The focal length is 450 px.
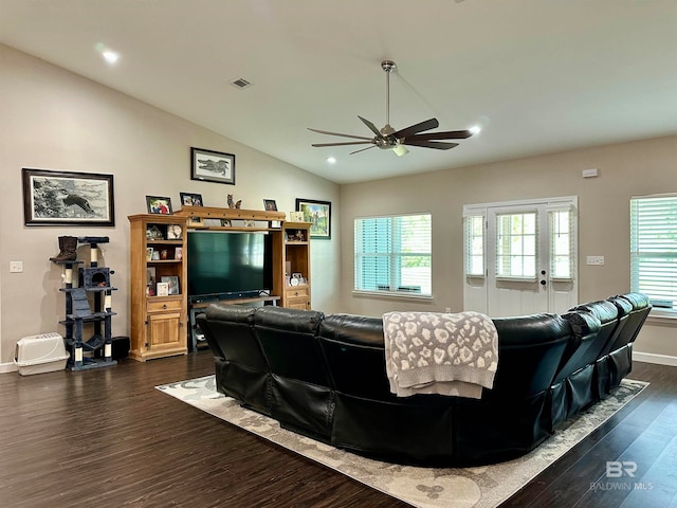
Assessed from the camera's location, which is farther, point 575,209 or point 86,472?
point 575,209

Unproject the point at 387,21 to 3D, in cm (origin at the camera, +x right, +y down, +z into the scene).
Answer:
(42, -199, 384)

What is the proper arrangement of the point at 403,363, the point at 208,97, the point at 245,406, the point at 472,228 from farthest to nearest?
the point at 472,228 > the point at 208,97 > the point at 245,406 > the point at 403,363

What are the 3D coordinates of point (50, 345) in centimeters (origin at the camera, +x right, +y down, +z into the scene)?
(-336, 107, 521)

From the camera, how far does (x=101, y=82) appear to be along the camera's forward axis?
5.89 metres

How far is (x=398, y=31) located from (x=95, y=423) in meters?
4.16

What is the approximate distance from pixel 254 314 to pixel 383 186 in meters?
5.53

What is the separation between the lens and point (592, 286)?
591 cm

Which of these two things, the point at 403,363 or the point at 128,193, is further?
the point at 128,193

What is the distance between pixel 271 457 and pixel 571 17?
3964 mm

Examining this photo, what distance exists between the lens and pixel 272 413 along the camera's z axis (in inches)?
138

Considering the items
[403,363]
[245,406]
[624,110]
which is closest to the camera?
[403,363]

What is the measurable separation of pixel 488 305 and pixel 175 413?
193 inches

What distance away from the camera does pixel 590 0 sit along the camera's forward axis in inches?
130

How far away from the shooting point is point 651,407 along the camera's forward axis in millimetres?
3844

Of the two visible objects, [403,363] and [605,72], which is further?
[605,72]

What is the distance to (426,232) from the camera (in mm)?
7793

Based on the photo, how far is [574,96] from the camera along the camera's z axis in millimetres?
4723

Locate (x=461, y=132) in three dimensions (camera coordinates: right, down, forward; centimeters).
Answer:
(105, -104, 382)

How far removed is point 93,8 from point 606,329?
17.6 ft

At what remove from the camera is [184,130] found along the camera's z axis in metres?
6.71

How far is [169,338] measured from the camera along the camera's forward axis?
5.98 meters

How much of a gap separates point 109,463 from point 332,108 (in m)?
4.46
